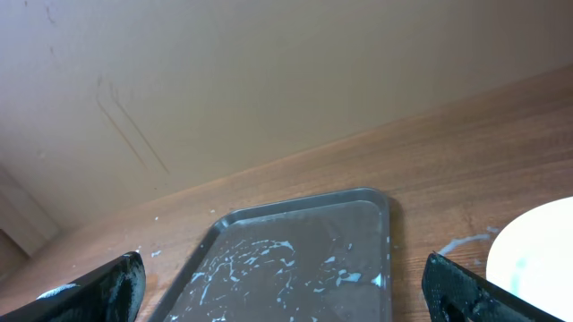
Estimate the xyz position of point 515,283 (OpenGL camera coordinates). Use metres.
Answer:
(0.188, -0.100, -0.234)

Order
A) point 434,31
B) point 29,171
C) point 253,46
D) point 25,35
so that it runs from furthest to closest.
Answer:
1. point 29,171
2. point 25,35
3. point 253,46
4. point 434,31

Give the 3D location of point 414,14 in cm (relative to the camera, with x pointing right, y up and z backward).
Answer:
(21.7, 24.2, -47.9)

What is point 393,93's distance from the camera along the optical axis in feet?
1.80

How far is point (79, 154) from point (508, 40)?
973 millimetres

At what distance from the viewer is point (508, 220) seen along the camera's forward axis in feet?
0.94

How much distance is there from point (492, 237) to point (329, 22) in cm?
40.9

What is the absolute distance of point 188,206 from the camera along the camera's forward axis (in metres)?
0.66

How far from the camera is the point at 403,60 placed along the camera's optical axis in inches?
20.33

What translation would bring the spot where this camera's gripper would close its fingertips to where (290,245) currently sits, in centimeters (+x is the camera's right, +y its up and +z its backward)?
(0.9, -8.1, -29.7)

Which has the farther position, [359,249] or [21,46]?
[21,46]

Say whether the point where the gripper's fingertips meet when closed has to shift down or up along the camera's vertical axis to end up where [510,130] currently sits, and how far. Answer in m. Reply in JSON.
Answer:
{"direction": "up", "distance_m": 0.077}

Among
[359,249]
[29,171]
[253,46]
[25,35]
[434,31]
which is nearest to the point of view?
[359,249]

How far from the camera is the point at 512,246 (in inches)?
9.61

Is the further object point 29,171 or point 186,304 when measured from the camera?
point 29,171

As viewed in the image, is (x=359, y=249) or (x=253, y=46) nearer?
(x=359, y=249)

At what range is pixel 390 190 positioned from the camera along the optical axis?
1.321ft

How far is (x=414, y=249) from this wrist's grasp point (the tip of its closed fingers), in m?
0.26

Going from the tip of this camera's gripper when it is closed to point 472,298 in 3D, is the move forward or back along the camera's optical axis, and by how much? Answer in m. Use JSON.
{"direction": "back", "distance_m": 0.024}

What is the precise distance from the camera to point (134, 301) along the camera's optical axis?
89 millimetres

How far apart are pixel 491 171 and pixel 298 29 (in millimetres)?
377

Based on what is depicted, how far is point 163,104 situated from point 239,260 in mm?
412

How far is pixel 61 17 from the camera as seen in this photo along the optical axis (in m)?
0.59

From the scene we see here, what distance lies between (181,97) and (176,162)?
17.5 cm

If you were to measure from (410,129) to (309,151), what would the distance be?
206 mm

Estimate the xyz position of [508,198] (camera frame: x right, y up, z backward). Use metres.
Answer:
(0.241, -0.041, -0.308)

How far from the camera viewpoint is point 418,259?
292 millimetres
